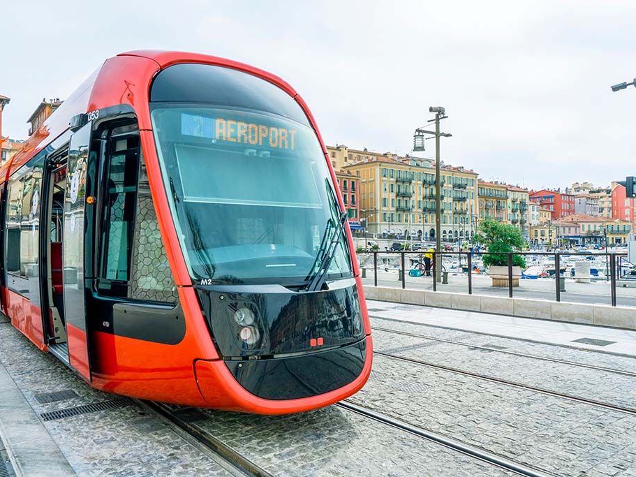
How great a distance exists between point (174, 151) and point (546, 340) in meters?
7.61

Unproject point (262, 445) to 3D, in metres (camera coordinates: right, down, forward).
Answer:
(-0.46, 1.69, 4.45)

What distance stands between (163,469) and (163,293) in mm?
1323

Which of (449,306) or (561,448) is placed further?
(449,306)

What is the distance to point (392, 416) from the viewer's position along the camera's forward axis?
17.1ft

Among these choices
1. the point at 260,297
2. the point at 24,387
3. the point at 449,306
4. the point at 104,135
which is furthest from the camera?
the point at 449,306

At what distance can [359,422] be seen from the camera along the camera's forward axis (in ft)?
16.6

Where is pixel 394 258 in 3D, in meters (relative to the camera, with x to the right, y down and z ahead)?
(2.34, 0.59, 16.54)

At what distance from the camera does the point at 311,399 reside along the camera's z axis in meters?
4.36

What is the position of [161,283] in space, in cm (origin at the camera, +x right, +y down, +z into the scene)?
(-127, 37, 443)

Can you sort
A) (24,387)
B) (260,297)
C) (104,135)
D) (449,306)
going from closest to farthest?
(260,297)
(104,135)
(24,387)
(449,306)

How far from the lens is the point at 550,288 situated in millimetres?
12386

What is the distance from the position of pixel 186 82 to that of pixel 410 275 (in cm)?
1203

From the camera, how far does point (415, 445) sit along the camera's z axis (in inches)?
177

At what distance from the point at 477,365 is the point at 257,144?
462 cm

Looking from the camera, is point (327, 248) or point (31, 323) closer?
point (327, 248)

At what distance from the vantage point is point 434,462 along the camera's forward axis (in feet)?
13.6

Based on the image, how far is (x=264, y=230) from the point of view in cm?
465

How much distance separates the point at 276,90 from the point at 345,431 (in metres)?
3.34

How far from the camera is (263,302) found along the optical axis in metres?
4.23

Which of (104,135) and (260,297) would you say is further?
(104,135)

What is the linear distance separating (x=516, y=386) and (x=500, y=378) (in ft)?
1.23

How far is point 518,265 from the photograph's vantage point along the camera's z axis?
1348 cm
